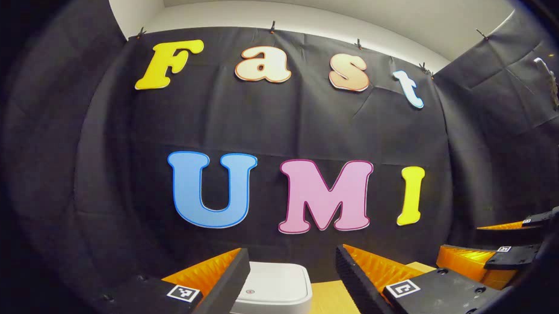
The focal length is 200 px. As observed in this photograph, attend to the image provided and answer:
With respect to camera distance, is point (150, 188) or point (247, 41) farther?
point (247, 41)

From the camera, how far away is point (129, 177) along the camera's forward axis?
61.1 centimetres

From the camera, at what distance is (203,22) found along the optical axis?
924 millimetres

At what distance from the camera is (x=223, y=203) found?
0.648 metres

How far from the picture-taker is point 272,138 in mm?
693

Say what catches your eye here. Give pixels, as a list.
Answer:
- closed garbage bin [272, 305]

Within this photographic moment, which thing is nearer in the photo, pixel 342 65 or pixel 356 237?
pixel 356 237

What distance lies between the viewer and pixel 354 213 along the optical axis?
671 mm

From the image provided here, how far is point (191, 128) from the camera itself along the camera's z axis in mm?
665

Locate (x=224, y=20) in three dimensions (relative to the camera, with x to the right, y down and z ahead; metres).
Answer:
(-0.393, -1.037, 0.947)

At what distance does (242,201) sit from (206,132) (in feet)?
1.023

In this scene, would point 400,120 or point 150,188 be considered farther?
point 400,120

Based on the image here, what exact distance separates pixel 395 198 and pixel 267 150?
1.876 ft

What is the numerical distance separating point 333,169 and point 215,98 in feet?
1.792

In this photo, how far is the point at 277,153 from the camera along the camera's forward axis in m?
0.688

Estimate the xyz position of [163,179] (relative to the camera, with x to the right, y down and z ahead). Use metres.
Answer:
(-0.440, 0.098, 0.633)

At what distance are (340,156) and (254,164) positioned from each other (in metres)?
0.324

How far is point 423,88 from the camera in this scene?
783 mm
